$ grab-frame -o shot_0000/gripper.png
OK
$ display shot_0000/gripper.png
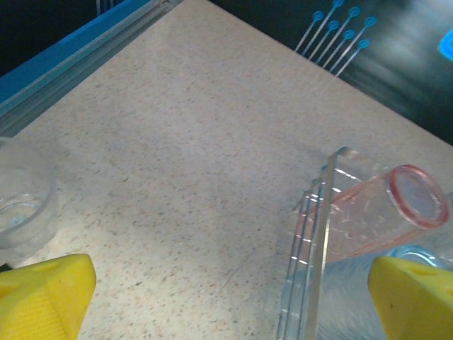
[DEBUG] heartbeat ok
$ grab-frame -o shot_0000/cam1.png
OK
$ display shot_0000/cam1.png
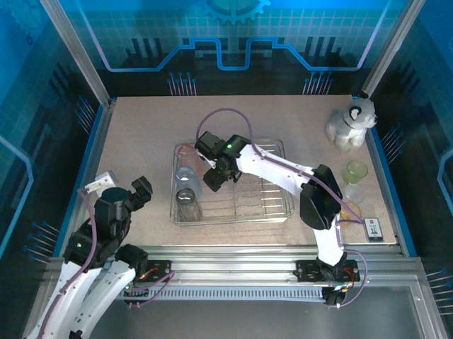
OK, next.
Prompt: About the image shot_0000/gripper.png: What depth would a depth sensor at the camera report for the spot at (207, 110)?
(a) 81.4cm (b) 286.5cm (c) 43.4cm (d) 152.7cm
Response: (c) 43.4cm

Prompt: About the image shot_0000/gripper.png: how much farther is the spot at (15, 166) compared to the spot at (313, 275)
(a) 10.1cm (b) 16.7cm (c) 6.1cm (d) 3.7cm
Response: (c) 6.1cm

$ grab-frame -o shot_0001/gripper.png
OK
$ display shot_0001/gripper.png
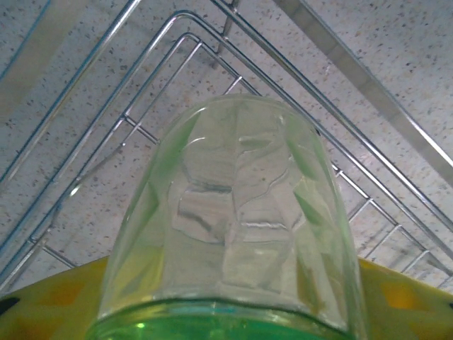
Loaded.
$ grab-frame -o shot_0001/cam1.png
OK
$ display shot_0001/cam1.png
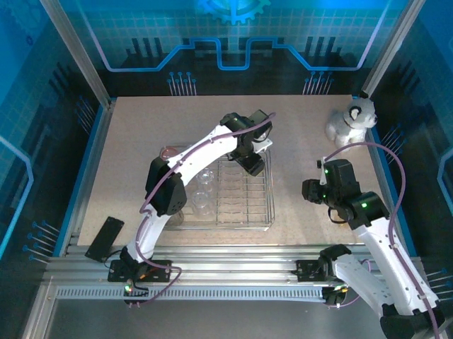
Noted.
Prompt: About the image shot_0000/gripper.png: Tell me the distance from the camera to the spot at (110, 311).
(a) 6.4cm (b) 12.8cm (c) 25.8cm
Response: (c) 25.8cm

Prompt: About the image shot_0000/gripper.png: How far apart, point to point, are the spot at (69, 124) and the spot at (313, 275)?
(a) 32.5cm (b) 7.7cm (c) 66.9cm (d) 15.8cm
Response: (a) 32.5cm

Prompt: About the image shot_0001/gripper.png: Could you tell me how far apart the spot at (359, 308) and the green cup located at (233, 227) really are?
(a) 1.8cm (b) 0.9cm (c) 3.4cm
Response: (c) 3.4cm

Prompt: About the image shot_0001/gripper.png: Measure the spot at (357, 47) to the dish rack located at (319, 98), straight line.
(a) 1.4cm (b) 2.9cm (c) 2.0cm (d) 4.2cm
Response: (d) 4.2cm

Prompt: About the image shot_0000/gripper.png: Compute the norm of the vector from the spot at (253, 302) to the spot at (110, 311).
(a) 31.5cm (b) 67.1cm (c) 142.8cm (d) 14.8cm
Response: (d) 14.8cm

